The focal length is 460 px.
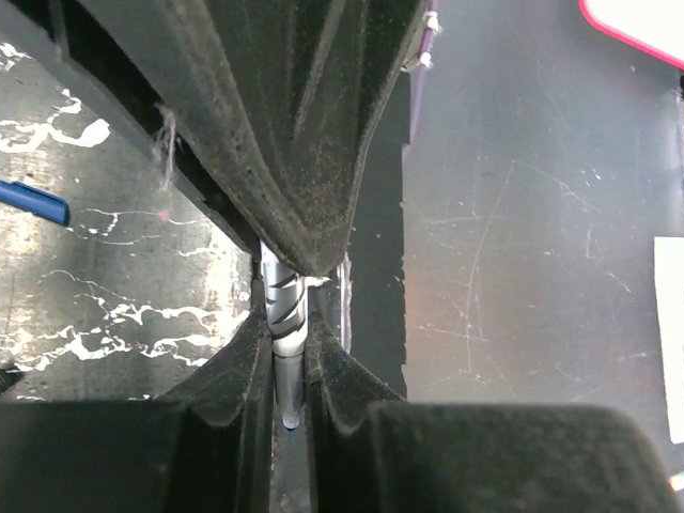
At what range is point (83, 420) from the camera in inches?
1.21

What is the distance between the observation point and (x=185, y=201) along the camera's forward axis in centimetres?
30.4

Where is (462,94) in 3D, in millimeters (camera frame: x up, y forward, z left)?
(145, 427, -107)

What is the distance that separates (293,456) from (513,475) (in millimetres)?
317

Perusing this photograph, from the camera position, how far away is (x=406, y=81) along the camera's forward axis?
1.310 ft

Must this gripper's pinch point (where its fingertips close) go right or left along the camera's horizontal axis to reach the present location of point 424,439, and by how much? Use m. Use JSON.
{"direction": "right", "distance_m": 0.023}

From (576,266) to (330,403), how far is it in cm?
45.6

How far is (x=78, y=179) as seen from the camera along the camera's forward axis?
27.5 centimetres

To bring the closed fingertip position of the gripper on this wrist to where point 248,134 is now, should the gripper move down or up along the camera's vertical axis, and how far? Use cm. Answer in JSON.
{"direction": "up", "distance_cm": 3.6}

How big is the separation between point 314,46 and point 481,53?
428mm

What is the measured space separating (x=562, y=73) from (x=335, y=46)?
50.0 cm

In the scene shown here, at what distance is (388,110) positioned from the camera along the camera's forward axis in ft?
1.268

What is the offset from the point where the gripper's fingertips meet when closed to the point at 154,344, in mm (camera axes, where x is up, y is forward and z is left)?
(-37, 136, 103)

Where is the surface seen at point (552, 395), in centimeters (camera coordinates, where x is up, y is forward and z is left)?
(-12.6, 43.4, -18.8)

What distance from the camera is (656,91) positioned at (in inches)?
22.22

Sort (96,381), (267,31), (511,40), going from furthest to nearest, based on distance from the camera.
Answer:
(511,40)
(96,381)
(267,31)

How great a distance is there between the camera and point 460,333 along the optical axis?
0.395 metres

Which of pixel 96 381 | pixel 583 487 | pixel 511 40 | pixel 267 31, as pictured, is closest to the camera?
pixel 583 487

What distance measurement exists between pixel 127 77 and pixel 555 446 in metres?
0.069

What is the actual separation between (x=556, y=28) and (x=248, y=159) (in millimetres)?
536

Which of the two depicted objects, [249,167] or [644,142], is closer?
[249,167]

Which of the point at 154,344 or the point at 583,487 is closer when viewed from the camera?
the point at 583,487

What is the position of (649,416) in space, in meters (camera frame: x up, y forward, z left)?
(-0.161, 0.490, -0.307)

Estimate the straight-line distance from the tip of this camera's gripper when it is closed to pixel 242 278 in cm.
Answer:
17.5

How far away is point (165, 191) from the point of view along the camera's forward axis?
0.987 ft

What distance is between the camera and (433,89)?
0.412 m

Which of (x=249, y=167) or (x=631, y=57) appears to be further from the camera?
(x=631, y=57)
